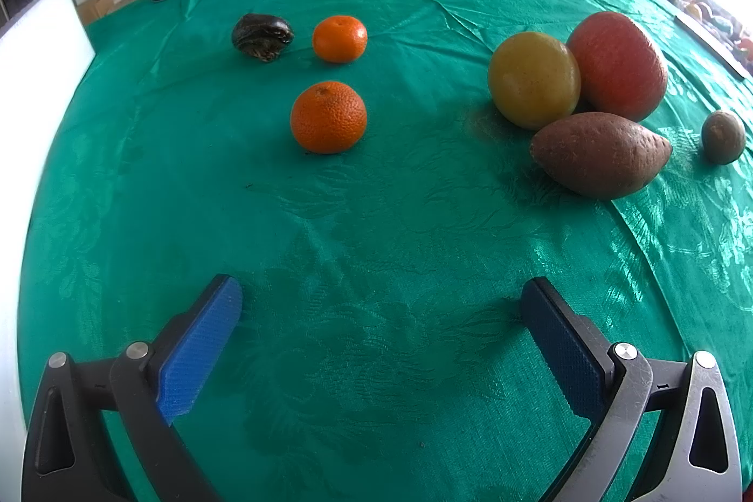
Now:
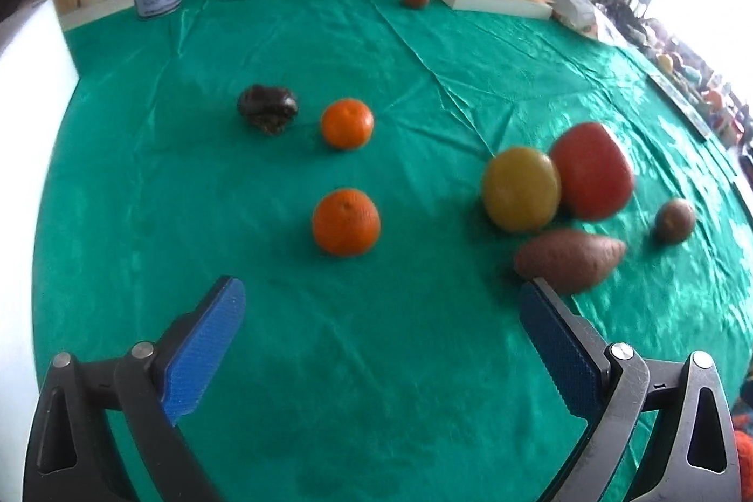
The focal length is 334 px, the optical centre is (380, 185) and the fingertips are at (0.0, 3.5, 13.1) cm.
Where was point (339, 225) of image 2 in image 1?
[316, 112]
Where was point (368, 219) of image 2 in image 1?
[351, 106]
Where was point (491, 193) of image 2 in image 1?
[497, 83]
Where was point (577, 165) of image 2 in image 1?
[598, 53]
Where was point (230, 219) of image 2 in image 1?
[215, 136]
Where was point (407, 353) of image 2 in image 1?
[399, 262]
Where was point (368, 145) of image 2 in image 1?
[363, 57]
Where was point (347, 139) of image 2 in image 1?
[338, 50]
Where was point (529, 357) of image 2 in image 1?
[564, 274]
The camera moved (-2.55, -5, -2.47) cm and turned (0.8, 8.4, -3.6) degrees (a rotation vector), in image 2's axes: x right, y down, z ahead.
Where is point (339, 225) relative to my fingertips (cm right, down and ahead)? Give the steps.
Same point in image 1: (316, 112)
Lens distortion: small
Corrected for the turn = (316, 112) rotated by (-0.8, -8.4, 3.6) degrees = (269, 109)
Parallax in y = 109 - 225 = -116 px
Pixels from centre = 109 - 185 = -76 px
Depth = (focal length · move down - pixels from centre · move ahead) / parallax = (334 · (-5) - (-76) · (-2.47)) / (-116) = (-1670 - 187.72) / (-116) = -1857.72 / (-116) = 16.0 cm
Right of the camera = (x - centre x) · depth / focal length = (339 - 380) · 16.0 / 334 = -2.0 cm
Down from the camera = (y - centre y) · depth / focal length = (225 - 185) · 16.0 / 334 = 1.9 cm
Offset = (right, down, depth) - fingertips = (-2.0, 1.9, 16.0) - (0.0, 3.5, 13.1) = (-2.0, -1.6, 2.9) cm
Between the fingers? no
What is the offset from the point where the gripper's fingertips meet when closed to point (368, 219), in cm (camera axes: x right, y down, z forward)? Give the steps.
Same point in image 1: (351, 106)
Lens distortion: small
Corrected for the turn = (351, 106) rotated by (-0.8, -8.4, 3.6) degrees = (306, 106)
Parallax in y = 106 - 219 = -113 px
Pixels from centre = 106 - 185 = -79 px
Depth = (focal length · move down - pixels from centre · move ahead) / parallax = (334 · (-5) - (-79) · (-2.47)) / (-113) = (-1670 - 195.13) / (-113) = -1865.13 / (-113) = 16.5 cm
Right of the camera = (x - centre x) · depth / focal length = (368 - 380) · 16.5 / 334 = -0.6 cm
Down from the camera = (y - centre y) · depth / focal length = (219 - 185) · 16.5 / 334 = 1.7 cm
Offset = (right, down, depth) - fingertips = (-0.6, 1.7, 16.5) - (0.0, 3.5, 13.1) = (-0.6, -1.8, 3.4) cm
Between the fingers? no
